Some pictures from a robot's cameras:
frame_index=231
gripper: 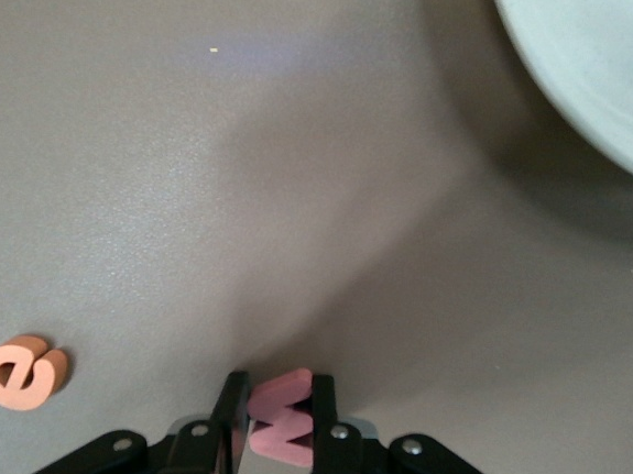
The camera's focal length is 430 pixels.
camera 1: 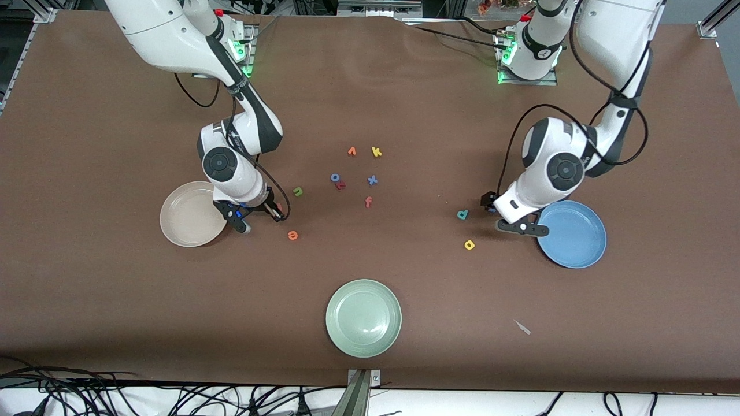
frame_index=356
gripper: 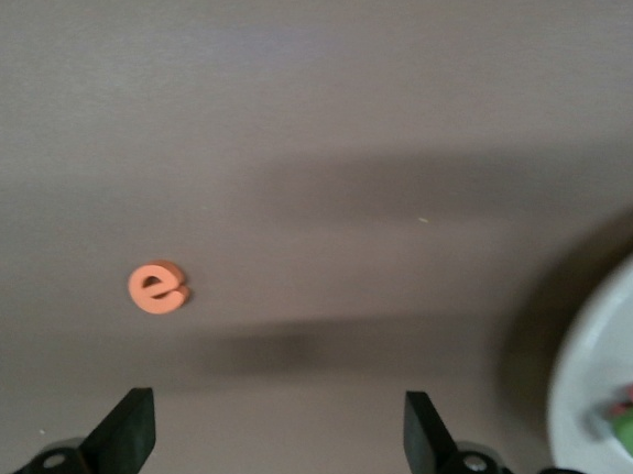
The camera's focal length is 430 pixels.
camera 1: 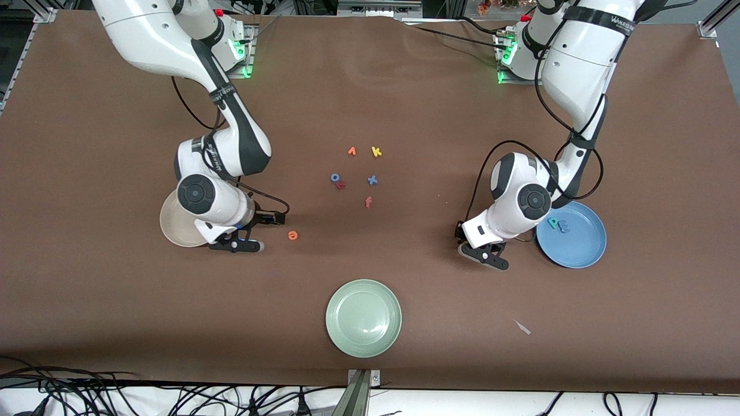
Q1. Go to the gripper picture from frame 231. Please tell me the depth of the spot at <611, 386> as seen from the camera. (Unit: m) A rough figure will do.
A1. 0.16

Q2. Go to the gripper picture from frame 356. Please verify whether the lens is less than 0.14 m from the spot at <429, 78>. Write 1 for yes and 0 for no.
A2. 0

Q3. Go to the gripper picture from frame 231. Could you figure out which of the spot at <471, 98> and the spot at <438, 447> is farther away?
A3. spot at <471, 98>

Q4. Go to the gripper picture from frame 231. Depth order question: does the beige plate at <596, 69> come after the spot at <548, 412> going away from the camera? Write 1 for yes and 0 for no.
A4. 0

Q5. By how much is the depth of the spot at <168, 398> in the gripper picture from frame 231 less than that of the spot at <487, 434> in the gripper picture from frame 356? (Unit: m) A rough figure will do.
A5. 0.07

